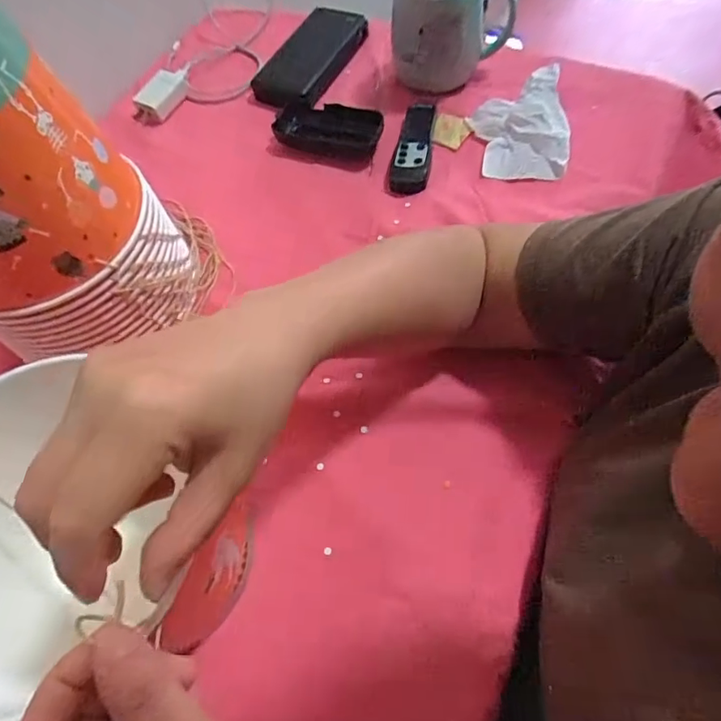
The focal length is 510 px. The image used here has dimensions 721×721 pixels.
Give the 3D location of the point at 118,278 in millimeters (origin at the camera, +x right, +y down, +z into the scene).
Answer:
(-170, -58, 358)

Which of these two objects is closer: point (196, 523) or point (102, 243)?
point (196, 523)

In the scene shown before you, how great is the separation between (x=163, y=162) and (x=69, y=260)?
264 mm

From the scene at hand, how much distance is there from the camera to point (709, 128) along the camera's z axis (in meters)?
0.505

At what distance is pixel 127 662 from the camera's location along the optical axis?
0.173 m

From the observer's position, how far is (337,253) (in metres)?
0.478

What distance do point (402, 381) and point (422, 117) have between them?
316mm

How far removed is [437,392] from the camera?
0.377 metres

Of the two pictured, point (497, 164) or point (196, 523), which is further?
point (497, 164)

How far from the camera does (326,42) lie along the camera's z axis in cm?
60.9

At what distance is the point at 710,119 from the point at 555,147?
6.98 inches

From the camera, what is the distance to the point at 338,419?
0.380m

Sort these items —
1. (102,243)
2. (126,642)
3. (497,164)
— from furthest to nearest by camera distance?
(497,164)
(102,243)
(126,642)

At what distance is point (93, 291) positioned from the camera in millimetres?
349

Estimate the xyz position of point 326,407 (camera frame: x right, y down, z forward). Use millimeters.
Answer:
(-25, 35, 380)

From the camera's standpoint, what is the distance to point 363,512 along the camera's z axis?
1.181 ft

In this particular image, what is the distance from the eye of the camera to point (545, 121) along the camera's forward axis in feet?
1.579

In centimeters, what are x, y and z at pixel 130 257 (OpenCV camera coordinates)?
(-16.3, -7.3, 36.1)

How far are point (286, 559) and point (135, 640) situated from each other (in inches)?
6.51

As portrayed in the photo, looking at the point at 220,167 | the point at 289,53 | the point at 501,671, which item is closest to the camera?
the point at 501,671

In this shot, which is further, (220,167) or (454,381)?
(220,167)

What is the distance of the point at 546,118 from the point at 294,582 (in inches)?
18.00

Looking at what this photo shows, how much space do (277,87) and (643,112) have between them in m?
0.387
